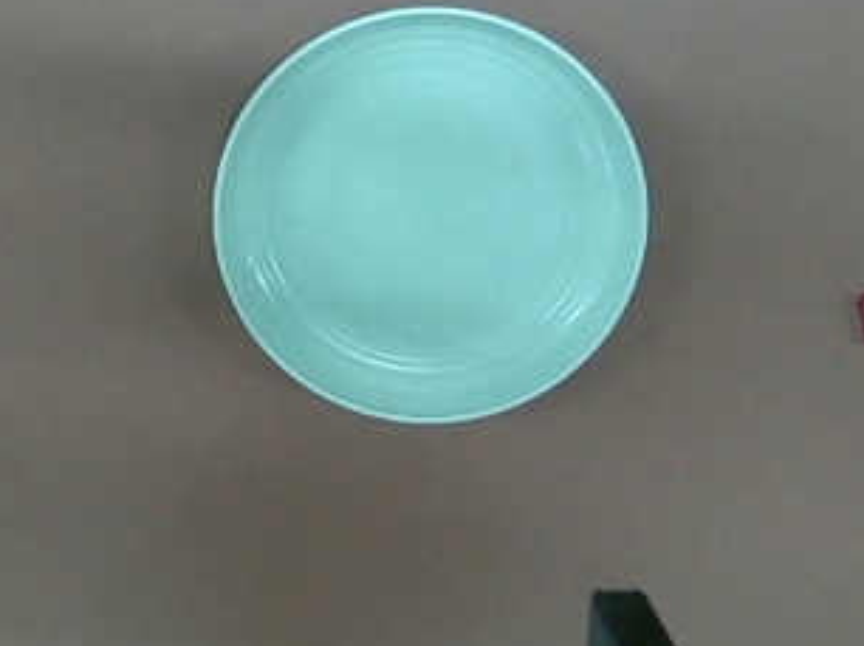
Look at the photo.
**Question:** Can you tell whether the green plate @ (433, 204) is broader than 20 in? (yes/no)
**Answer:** no

